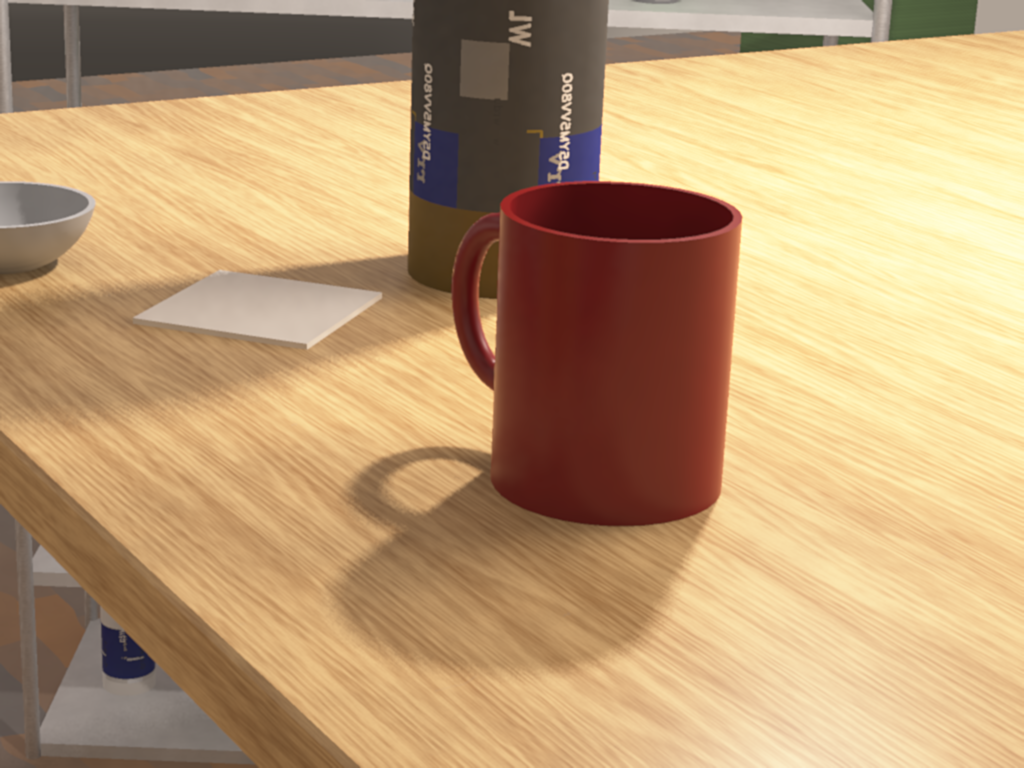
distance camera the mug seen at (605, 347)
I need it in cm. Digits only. 65.7
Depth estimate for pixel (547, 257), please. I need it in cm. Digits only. 65.6
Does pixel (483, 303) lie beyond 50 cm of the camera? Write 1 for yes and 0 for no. 1
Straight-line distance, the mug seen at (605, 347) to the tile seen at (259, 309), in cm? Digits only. 26.4
